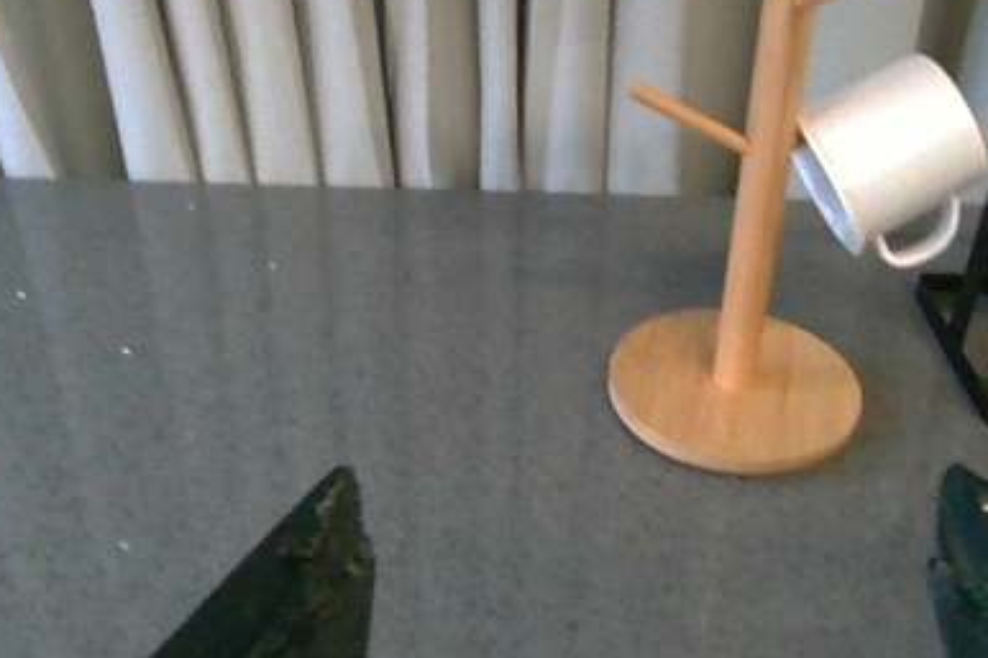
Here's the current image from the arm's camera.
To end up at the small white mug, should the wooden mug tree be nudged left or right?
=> right
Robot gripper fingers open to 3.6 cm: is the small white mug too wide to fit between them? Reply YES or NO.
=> YES
